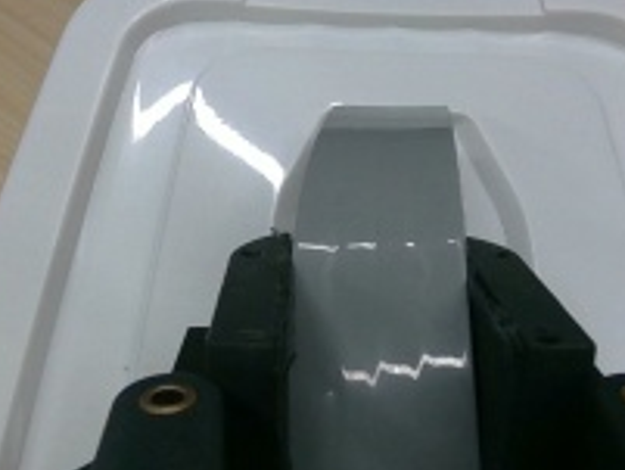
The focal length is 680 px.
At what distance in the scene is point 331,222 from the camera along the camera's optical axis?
10.5 cm

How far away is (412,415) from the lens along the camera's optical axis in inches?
3.50

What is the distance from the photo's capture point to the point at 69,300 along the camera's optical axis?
166 millimetres

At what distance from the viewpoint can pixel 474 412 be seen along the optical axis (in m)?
0.088

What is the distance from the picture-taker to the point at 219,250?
17.3 centimetres

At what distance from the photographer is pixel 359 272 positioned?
3.78 inches

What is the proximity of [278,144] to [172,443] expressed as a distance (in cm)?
13.2

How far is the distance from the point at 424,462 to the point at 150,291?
99 millimetres

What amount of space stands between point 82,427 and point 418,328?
8.5cm

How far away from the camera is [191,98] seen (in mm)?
200

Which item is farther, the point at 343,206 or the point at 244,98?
the point at 244,98

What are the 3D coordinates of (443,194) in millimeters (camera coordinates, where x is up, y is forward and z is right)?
(7, 111, 21)

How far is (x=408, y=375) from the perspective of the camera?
9.0 cm

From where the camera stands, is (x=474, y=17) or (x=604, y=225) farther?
(x=474, y=17)

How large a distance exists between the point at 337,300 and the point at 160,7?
0.147 m

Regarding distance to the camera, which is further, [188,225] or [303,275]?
[188,225]

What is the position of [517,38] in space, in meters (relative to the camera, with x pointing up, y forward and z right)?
(0.061, 0.211, 0.064)
